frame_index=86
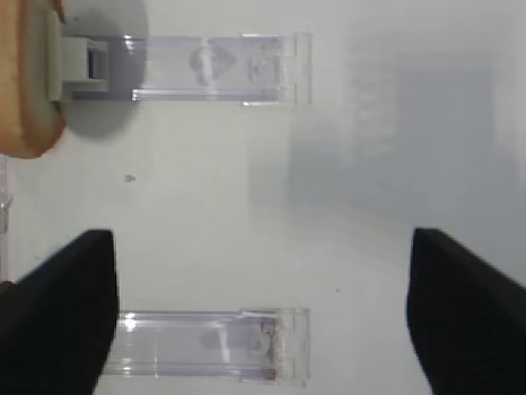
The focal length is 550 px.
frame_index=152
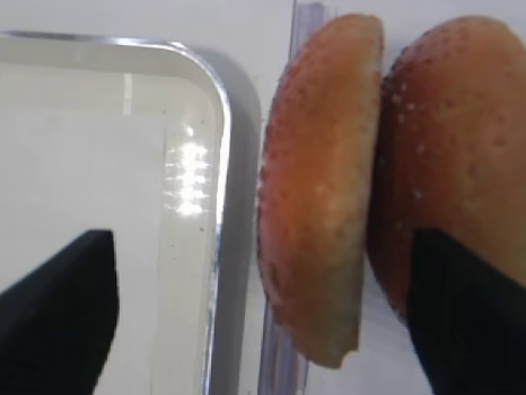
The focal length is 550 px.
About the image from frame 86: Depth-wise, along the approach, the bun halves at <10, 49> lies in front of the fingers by 9.7 cm.
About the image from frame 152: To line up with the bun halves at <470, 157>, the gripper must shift right.
